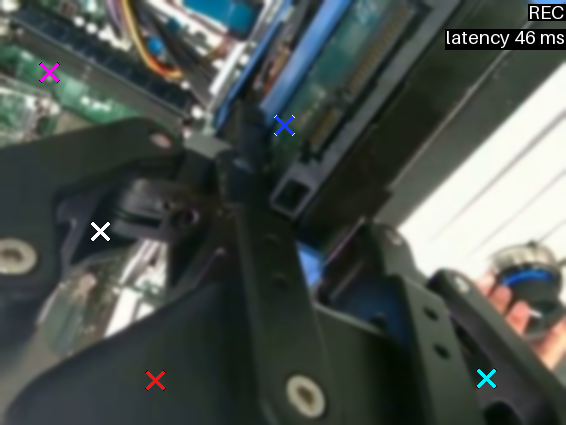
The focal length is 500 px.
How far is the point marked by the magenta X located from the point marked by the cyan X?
Just about 35.3 cm.
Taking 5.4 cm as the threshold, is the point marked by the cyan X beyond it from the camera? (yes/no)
yes
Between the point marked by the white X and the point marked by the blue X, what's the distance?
Straight line: 6.1 cm.
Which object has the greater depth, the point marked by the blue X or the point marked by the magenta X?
That would be the point marked by the magenta X.
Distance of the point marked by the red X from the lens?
6.4 cm or so.
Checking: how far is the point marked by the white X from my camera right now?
The point marked by the white X sits about 9.7 cm away.
